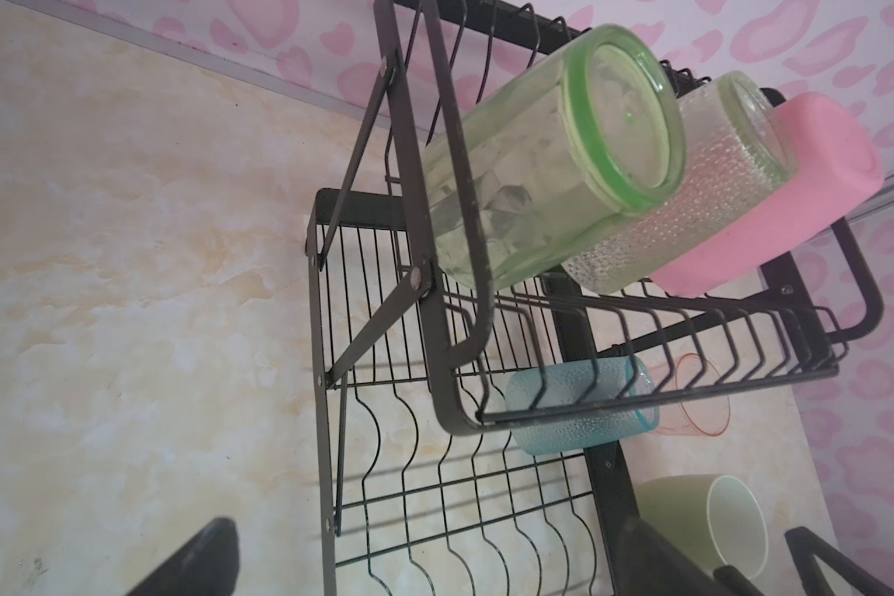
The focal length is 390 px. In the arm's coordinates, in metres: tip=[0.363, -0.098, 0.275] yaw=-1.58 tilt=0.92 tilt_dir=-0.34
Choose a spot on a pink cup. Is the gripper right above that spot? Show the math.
Pink cup: pixel (838, 177)
Going straight down, the gripper lands at: (291, 508)
Offset right in the image ≈ 0.201 m
Offset up in the image ≈ 0.139 m
Image right, in the arm's axes = (cos(yaw), sin(yaw)) = (cos(-1.58), sin(-1.58)) = (-0.009, -1.000)
Image up, in the arm's axes = (-sin(yaw), cos(yaw)) = (1.000, -0.009)
Move = offset right * image right + offset up * image up = 0.201 * (-0.009, -1.000) + 0.139 * (1.000, -0.009) = (0.137, -0.202) m
Target = tip + move = (0.363, -0.098) + (0.137, -0.202) = (0.500, -0.300) m
Distance to move = sqrt(0.137^2 + (-0.202)^2) = 0.244 m
Lined up (within 0.02 m)? 0.244 >= 0.02, so no
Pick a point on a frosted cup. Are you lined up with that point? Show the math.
Frosted cup: pixel (702, 509)
Going straight down, the gripper lands at: (291, 508)
Offset right in the image ≈ 0.349 m
Offset up in the image ≈ -0.006 m
Image right, in the arm's axes = (cos(yaw), sin(yaw)) = (cos(-1.58), sin(-1.58)) = (-0.009, -1.000)
Image up, in the arm's axes = (-sin(yaw), cos(yaw)) = (1.000, -0.009)
Move = offset right * image right + offset up * image up = 0.349 * (-0.009, -1.000) + (-0.006) * (1.000, -0.009) = (-0.009, -0.349) m
Target = tip + move = (0.363, -0.098) + (-0.009, -0.349) = (0.354, -0.447) m
Distance to move = sqrt((-0.009)^2 + (-0.349)^2) = 0.349 m
Lined up (within 0.02 m)? 0.349 >= 0.02, so no
